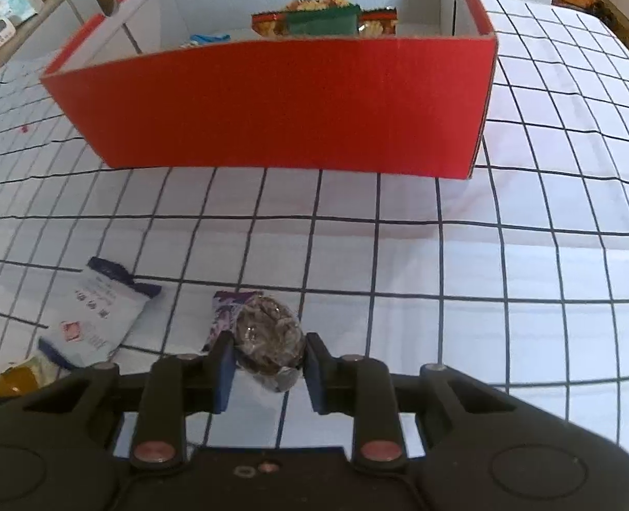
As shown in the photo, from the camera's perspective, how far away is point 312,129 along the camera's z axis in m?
0.214

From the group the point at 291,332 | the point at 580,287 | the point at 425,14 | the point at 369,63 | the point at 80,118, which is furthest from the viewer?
the point at 425,14

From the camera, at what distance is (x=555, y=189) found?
8.79 inches

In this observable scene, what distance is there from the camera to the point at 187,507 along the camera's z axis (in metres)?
0.043

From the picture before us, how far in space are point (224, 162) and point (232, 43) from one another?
0.111 m

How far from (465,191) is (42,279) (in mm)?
313

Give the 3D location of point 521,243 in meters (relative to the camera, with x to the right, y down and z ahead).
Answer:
(0.126, -0.007, 0.209)

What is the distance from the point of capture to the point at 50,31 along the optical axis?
58.3 cm

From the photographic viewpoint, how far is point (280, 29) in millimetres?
246

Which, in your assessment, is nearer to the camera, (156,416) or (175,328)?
(156,416)

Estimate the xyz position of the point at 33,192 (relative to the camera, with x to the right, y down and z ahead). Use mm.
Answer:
(-268, -61, 293)

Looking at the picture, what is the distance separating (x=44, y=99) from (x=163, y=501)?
0.528 meters

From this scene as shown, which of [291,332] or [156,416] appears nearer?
[156,416]

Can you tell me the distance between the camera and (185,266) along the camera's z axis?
0.762 ft

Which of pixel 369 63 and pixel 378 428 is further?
pixel 369 63

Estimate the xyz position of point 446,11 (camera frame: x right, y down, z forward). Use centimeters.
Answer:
(11.6, -20.1, 26.1)

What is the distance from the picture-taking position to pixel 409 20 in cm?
32.2

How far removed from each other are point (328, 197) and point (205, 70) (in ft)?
0.356

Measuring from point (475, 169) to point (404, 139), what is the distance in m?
0.064

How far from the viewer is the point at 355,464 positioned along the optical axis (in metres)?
0.056

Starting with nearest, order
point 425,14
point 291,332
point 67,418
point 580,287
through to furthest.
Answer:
point 67,418 < point 291,332 < point 580,287 < point 425,14

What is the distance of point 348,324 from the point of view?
0.202 metres

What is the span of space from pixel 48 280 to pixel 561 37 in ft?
1.788
